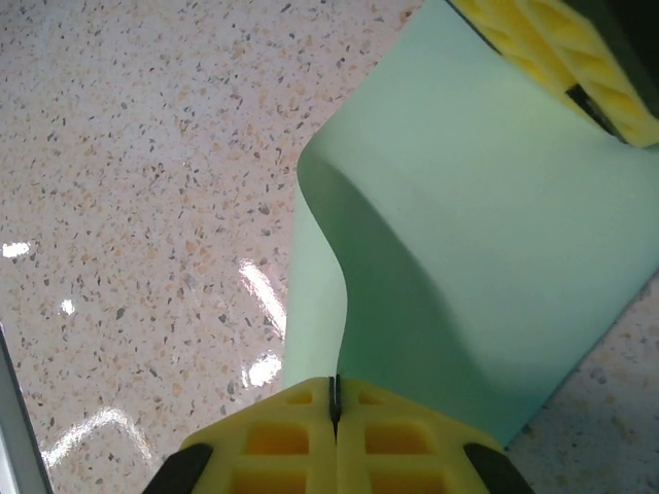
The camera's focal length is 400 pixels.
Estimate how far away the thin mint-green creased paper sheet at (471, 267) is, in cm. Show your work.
Real size ≈ 9.8 cm
Opposite edges: (305, 150), (587, 349)
Size in the image = sqrt((587 - 305)^2 + (349 - 150)^2) = 345 px
Distance = focal length * real size / size in the image = 400 * 9.8 / 345 = 11.4 cm
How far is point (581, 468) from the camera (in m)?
0.094
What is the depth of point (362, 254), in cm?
11.5
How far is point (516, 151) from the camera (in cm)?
10.9
